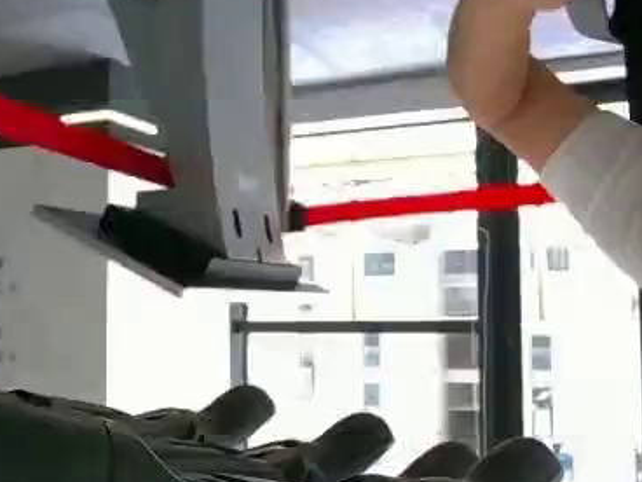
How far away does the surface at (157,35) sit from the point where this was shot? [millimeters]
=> 1229 millimeters.
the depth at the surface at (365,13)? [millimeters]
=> 2633 millimeters.
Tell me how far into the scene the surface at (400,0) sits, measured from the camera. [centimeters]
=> 253 centimeters.
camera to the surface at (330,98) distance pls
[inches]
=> 136 inches.
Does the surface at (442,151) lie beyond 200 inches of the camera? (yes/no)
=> No.
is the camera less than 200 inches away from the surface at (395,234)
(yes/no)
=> Yes.
